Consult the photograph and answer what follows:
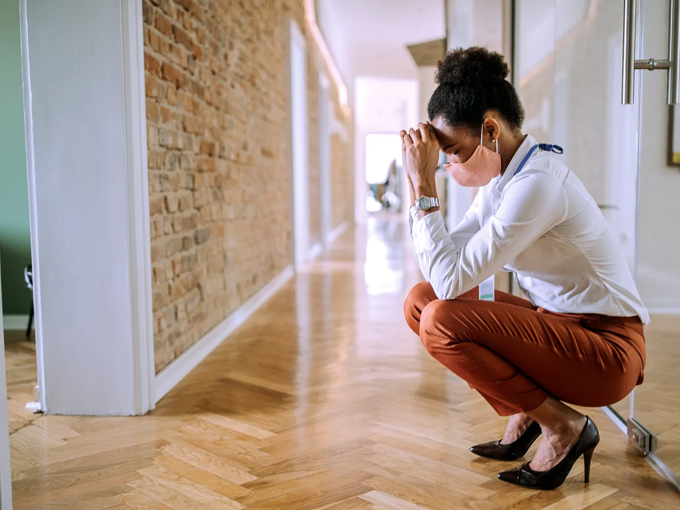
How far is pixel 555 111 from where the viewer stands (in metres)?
3.30

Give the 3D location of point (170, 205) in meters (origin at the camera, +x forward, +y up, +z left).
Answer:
(2.75, 0.21, 0.71)

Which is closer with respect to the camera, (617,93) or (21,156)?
(617,93)

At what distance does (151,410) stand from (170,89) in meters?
1.31

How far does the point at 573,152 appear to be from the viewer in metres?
3.01

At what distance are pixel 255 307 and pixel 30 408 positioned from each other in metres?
2.17

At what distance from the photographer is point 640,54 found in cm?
182

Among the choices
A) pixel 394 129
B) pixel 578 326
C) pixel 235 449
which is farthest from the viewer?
pixel 394 129

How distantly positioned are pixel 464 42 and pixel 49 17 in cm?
370

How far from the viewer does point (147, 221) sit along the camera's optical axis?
7.81 feet

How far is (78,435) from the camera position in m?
2.17

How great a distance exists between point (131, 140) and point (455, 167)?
1142 millimetres

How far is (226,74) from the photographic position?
373cm

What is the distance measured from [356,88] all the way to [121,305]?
1543 cm

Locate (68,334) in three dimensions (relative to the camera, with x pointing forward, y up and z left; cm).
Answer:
(233, -28, 97)

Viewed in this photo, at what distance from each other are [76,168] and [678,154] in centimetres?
190

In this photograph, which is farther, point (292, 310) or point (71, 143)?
point (292, 310)

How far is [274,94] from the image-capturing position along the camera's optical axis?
5.45m

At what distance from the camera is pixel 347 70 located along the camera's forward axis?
44.2ft

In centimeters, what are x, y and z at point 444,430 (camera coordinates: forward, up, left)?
(221, -59, -35)

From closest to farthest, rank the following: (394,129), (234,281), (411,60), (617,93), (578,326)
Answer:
(578,326) → (617,93) → (234,281) → (411,60) → (394,129)

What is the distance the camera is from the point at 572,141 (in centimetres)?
305

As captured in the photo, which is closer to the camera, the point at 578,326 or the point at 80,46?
the point at 578,326
